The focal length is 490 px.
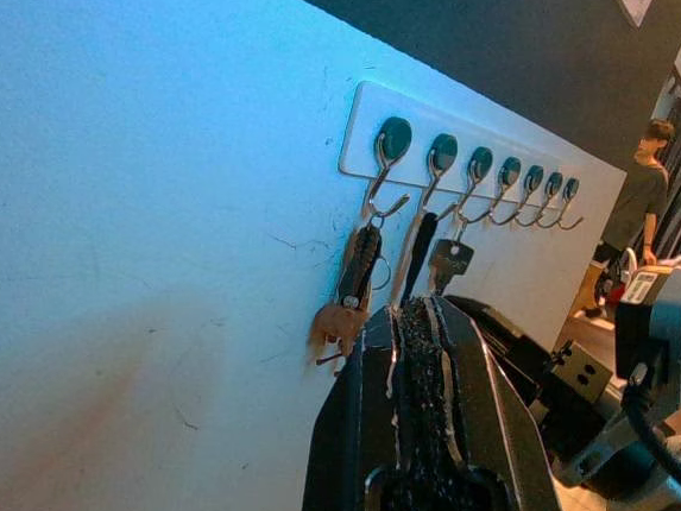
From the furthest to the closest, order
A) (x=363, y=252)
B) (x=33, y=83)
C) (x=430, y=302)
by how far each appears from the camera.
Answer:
1. (x=363, y=252)
2. (x=33, y=83)
3. (x=430, y=302)

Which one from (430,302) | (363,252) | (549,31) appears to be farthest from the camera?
(549,31)

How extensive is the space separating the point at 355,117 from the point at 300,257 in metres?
0.06

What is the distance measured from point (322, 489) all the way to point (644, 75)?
49.7 cm

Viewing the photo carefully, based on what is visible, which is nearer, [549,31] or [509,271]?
[549,31]

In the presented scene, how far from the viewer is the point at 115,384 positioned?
15.9cm

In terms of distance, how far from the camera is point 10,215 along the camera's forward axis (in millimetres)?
123

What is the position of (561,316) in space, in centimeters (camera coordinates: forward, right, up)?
(47.9, 22.2, -6.2)

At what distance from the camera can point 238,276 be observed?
179 millimetres

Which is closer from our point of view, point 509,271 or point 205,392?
point 205,392

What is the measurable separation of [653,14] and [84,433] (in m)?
0.48

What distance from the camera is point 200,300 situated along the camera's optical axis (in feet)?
0.56

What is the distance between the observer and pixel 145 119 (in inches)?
5.44

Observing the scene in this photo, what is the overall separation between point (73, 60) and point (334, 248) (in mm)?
119

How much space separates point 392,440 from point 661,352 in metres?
0.17

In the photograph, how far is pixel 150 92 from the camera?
137 millimetres

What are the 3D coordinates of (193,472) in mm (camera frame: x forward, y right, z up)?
(194, -59, -87)

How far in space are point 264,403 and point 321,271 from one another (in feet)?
0.20

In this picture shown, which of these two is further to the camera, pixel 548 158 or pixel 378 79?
pixel 548 158

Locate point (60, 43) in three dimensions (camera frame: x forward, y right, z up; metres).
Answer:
(0.119, -0.067, 0.051)

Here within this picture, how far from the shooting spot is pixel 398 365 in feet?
0.26

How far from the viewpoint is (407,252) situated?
0.25 metres

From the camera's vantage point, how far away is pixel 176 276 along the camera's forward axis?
16.1 centimetres
